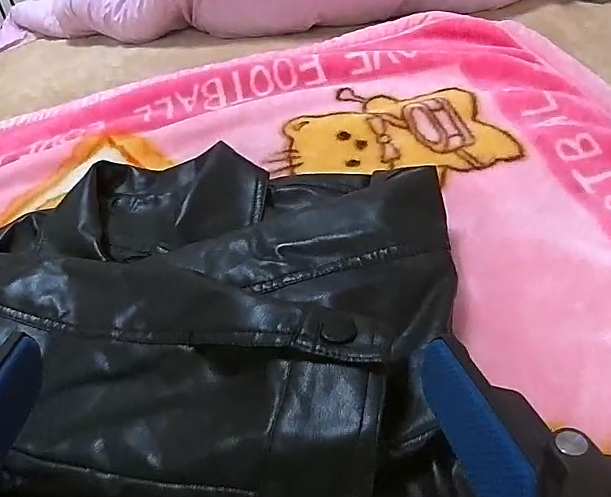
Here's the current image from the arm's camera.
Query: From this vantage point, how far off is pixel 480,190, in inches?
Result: approximately 13.8 in
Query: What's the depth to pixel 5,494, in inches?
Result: approximately 8.2 in
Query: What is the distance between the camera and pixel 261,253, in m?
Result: approximately 0.279 m
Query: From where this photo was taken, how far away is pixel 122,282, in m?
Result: approximately 0.283 m
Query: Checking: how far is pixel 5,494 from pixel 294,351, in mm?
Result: approximately 184 mm
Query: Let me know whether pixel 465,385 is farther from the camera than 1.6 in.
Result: yep
